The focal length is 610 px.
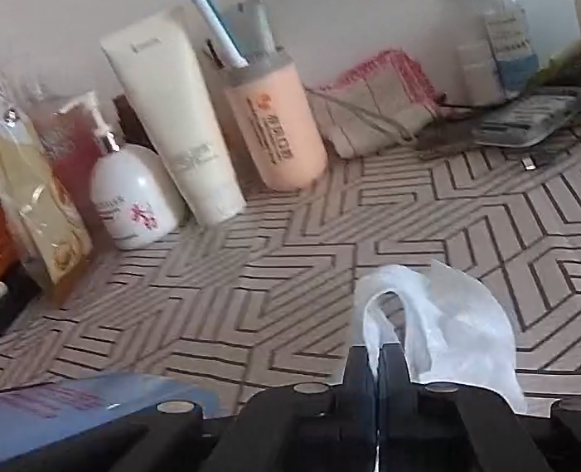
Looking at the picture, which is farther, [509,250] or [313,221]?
[313,221]

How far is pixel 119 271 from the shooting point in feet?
1.70

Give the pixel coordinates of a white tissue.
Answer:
(444, 317)

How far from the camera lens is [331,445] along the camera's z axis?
96 mm

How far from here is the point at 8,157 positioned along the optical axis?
0.46m

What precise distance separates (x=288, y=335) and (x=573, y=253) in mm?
157

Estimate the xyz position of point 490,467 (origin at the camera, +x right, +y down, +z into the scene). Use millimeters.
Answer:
(24, 29, 71)

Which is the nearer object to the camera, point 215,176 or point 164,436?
point 164,436

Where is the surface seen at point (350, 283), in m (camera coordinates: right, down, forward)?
(0.034, 0.027, 0.356)

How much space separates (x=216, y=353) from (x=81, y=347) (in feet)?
0.43

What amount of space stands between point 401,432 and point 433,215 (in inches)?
12.15

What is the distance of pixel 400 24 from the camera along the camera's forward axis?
0.55m

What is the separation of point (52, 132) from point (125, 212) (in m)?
0.11

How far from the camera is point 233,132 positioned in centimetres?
56.1

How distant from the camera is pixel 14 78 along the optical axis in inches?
24.17

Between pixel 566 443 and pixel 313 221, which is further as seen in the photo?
pixel 313 221

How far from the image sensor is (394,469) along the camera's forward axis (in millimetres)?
97

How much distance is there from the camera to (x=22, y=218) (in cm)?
46.9
